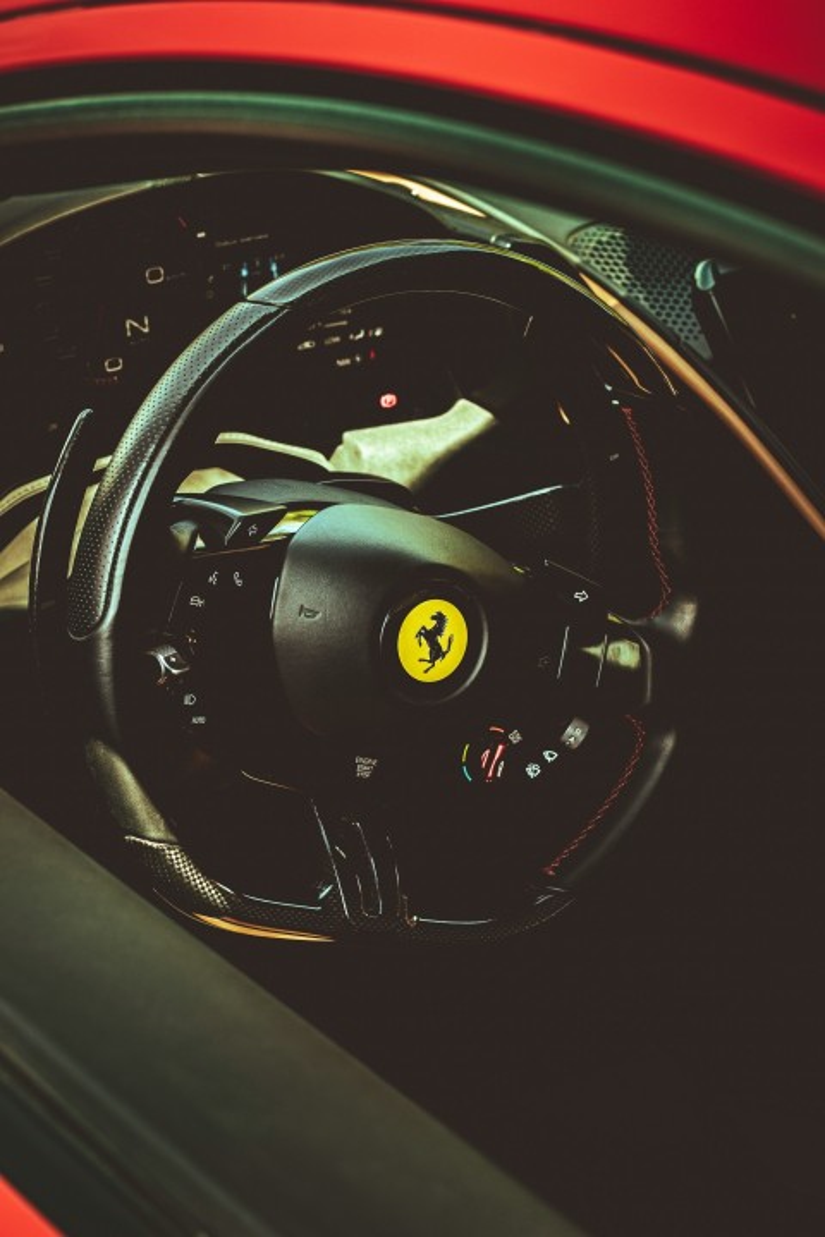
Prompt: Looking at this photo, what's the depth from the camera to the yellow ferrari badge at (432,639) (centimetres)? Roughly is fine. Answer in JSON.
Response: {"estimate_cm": 113}

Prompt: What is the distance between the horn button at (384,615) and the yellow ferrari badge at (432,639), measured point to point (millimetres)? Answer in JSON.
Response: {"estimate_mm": 33}

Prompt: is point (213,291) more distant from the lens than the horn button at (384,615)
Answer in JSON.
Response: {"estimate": true}

